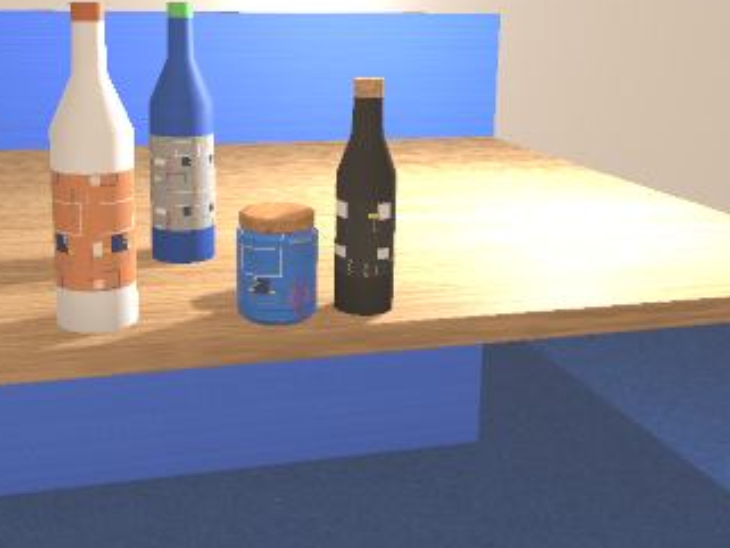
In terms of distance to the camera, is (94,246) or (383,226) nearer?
(94,246)

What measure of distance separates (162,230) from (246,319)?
0.744 ft

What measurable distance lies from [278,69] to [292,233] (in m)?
1.145

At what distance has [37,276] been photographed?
1.003 metres

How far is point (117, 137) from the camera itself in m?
0.806

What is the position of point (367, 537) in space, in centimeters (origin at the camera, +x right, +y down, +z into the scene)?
(0.2, 53.2, 192.7)

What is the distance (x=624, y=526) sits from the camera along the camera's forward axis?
201.7 centimetres

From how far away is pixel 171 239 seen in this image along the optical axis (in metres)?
1.059

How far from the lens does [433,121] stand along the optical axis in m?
2.070

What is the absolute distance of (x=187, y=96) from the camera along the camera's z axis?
1017mm

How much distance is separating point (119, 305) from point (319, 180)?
75.8 centimetres

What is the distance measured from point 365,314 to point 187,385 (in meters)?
1.236

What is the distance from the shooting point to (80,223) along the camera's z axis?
0.813 meters

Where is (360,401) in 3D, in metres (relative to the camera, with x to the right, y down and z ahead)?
(-0.013, 0.299, 2.216)

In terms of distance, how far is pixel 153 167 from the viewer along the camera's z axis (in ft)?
3.436

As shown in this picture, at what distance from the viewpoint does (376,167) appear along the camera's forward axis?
87.9cm

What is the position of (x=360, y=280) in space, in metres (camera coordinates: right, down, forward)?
(-0.005, 0.006, 0.907)

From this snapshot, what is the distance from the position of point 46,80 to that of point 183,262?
914mm

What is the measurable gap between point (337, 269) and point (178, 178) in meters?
0.245

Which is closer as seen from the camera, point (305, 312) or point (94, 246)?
point (94, 246)
